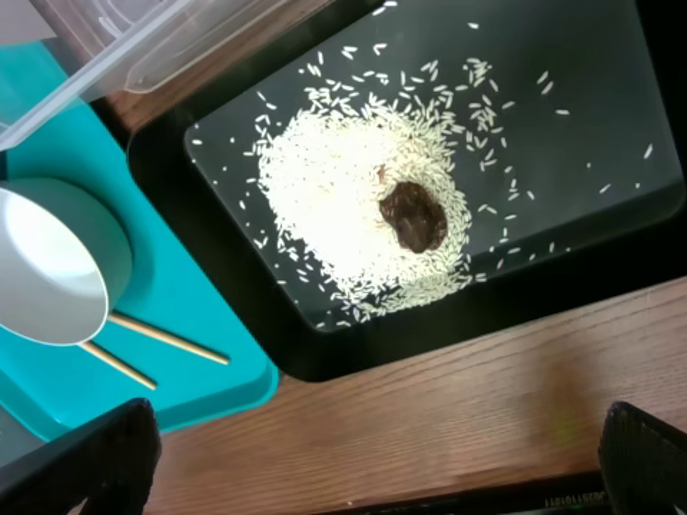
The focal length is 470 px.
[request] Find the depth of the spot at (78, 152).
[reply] 0.312 metres or so.
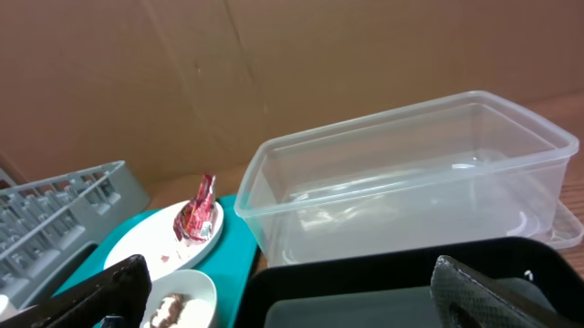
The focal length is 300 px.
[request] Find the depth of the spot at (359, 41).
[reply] 0.531 metres or so.
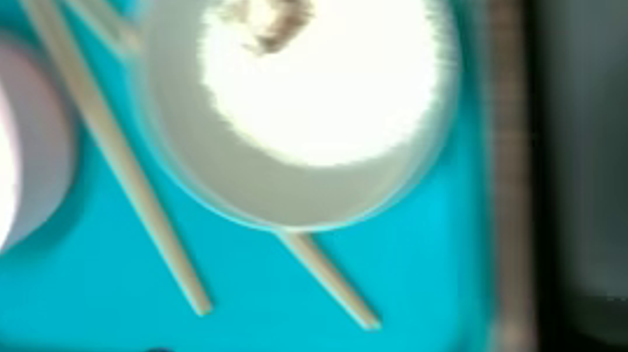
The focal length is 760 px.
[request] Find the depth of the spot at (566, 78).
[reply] 0.268 metres or so.
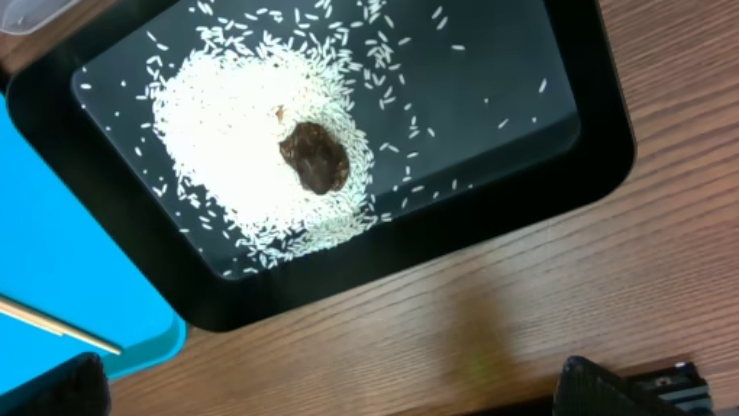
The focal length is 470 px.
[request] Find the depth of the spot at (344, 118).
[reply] 0.259 metres or so.
